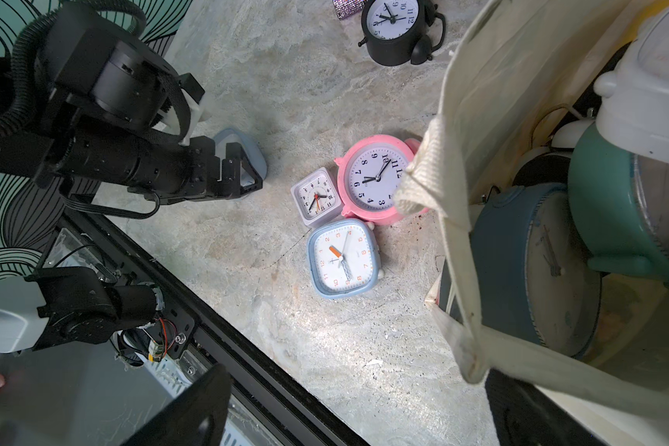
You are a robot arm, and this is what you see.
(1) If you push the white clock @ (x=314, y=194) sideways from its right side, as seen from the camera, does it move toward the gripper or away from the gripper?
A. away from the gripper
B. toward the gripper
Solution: A
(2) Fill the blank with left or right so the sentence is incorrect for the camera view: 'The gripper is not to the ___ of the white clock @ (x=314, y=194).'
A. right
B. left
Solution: A
